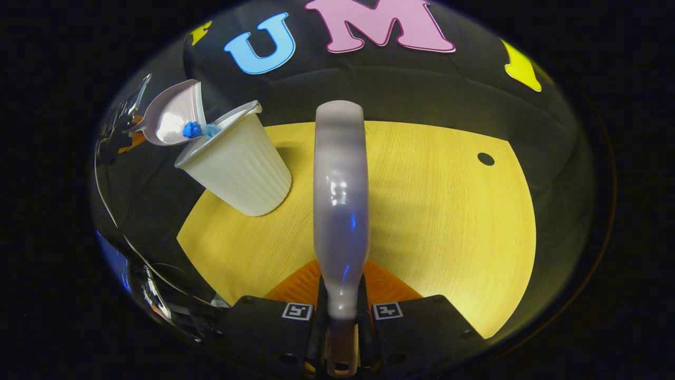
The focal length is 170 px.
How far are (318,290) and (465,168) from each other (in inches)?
13.47

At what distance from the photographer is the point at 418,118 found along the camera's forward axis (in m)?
0.346

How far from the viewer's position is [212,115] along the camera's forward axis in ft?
1.447

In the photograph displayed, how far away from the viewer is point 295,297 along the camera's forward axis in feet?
0.267

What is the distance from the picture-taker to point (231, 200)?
0.254 m

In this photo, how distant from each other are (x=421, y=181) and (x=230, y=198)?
337 mm

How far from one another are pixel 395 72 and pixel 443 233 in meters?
0.354

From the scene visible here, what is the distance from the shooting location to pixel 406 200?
0.852 ft

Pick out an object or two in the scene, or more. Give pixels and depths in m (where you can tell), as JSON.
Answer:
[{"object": "table", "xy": [448, 221], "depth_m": 0.218}, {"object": "broom", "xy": [340, 200]}]

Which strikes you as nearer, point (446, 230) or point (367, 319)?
point (367, 319)

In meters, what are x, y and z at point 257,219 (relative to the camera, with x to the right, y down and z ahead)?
(-0.166, 0.058, 0.314)

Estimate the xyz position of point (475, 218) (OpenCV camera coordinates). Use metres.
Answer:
(0.225, 0.044, 0.205)

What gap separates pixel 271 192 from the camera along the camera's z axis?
0.958 feet

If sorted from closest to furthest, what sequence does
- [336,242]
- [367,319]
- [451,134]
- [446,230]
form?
[367,319] < [336,242] < [446,230] < [451,134]

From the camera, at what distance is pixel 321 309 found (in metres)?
0.071

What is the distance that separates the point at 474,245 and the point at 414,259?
104mm

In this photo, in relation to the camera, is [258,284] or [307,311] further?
[258,284]

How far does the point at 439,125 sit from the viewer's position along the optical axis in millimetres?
341
